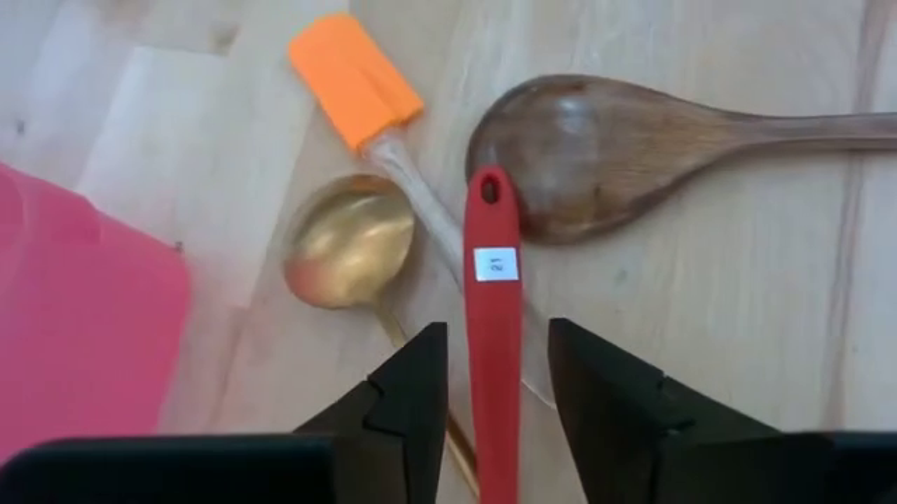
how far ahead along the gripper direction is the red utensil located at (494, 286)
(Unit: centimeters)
about 2.7 cm
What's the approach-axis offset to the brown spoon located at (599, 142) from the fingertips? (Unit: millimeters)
about 56 mm
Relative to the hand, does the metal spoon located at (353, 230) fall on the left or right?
left
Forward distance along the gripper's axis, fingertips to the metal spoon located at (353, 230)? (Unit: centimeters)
about 5.9 cm
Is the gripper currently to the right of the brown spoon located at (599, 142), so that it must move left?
nope
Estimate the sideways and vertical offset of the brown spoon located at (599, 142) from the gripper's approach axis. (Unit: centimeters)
right by 3.8 cm and up by 4.0 cm
